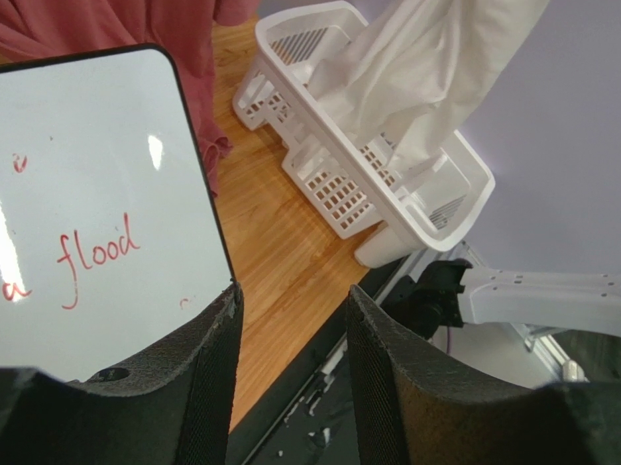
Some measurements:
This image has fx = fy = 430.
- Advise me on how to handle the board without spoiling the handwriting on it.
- Hold it by its dark edges and keep anything from rubbing across the written surface.
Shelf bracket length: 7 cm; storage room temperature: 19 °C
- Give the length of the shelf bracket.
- 7 cm
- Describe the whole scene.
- A whiteboard with red handwriting lies at the left of a wooden surface, with a reddish cloth behind it. A white plastic basket with a pale cloth in it sits towards the upper right, near a plain greyish wall. Two dark ridged gripper fingers come in from the bottom, and part of a white mechanical arm shows at the right.
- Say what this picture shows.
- A gripper's two dark fingers reach over a wooden surface with a whiteboard, a reddish cloth and a white plastic basket holding pale fabric.
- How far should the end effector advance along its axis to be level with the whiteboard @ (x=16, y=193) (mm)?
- approx. 144 millimetres
